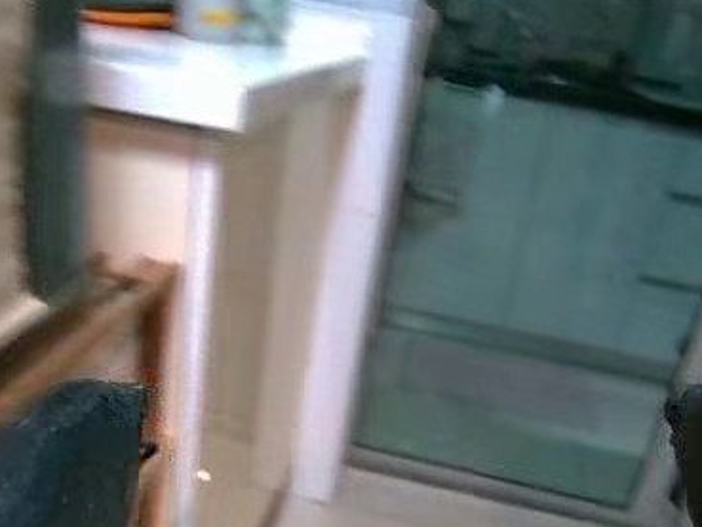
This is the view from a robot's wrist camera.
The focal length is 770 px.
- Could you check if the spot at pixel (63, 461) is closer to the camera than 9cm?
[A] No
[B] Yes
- [B]
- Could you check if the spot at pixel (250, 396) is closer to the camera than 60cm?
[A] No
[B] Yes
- [A]
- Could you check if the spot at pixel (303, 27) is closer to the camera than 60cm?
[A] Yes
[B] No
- [B]
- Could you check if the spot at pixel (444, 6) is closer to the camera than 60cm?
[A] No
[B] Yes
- [A]
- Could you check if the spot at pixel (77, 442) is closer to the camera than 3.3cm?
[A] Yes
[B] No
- [B]
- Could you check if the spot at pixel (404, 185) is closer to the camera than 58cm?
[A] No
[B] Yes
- [A]
